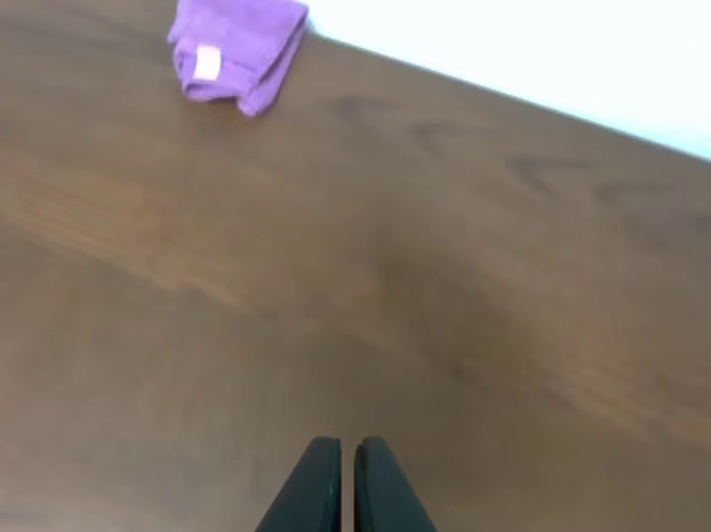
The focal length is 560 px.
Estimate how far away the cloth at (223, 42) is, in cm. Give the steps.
True span ~ 11.6 cm
Endpoints: (174, 23), (288, 68)
Span in the image = sqrt((288 - 174)**2 + (68 - 23)**2) = 123 px
Depth = focal length * true span / span in the image = 560 * 11.6 / 123 = 52.8 cm
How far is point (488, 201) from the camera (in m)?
0.546
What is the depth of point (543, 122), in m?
0.616
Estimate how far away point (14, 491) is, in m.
0.358
